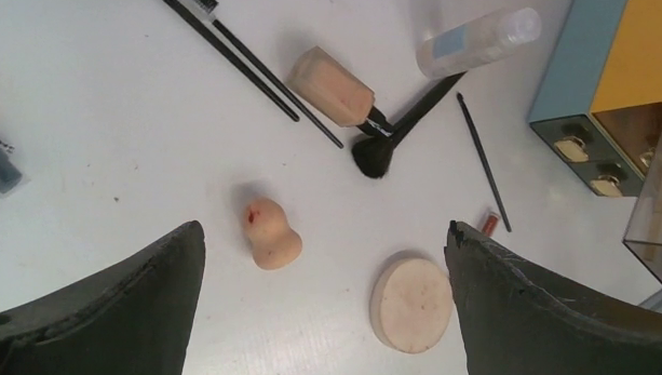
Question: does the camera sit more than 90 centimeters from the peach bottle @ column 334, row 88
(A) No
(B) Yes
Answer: A

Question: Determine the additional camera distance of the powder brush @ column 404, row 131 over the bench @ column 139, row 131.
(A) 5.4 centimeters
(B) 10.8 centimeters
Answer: B

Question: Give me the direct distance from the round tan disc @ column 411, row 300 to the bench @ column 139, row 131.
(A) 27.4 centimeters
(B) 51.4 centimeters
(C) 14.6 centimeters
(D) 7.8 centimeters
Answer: A

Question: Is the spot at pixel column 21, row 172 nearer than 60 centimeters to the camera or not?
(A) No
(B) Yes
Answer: B

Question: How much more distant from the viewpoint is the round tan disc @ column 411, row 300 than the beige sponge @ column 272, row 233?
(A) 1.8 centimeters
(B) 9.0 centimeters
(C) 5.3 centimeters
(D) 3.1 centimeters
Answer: B

